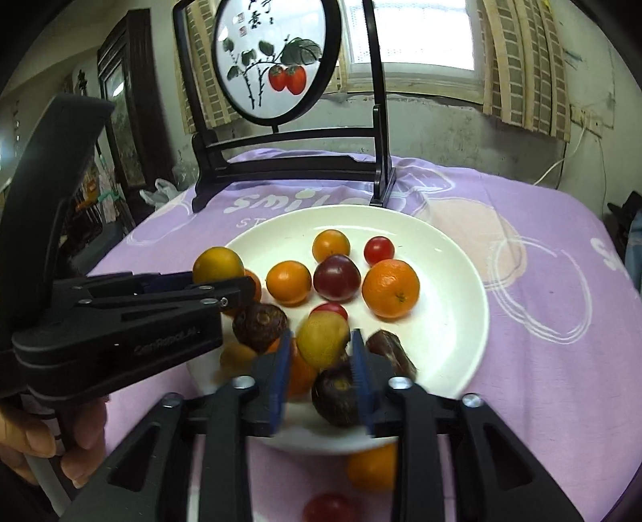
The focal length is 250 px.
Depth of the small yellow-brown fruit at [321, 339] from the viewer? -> Somewhere near 4.3 inches.
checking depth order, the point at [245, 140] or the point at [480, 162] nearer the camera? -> The point at [245, 140] is in front.
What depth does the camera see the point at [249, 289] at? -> Close to 6.1 inches.
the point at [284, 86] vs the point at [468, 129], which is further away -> My answer is the point at [468, 129].
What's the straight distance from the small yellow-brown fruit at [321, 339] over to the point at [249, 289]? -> About 2.6 inches, straight-line.
